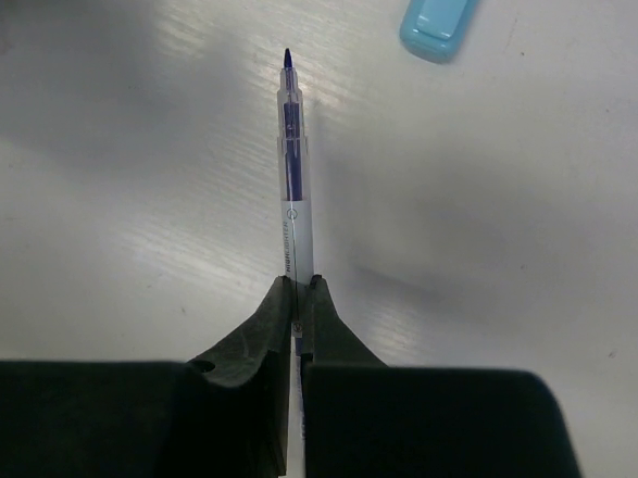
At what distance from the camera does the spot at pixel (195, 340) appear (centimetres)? 20.9
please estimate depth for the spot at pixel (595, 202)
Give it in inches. 7.1
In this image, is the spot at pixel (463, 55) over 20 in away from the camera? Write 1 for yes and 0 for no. 0
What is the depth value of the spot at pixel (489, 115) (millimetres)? 175
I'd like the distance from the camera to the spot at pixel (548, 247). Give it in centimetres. 18.6
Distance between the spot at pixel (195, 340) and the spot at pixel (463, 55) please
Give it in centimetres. 17.6
